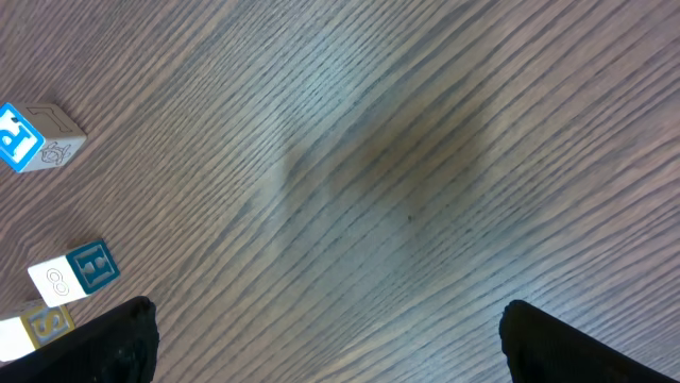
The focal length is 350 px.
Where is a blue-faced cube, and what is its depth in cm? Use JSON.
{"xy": [44, 137], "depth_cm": 20.4}
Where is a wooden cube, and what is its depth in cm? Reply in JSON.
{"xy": [36, 323], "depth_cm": 24.0}
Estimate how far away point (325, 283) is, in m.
0.23
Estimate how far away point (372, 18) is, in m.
0.19
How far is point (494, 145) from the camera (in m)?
0.20
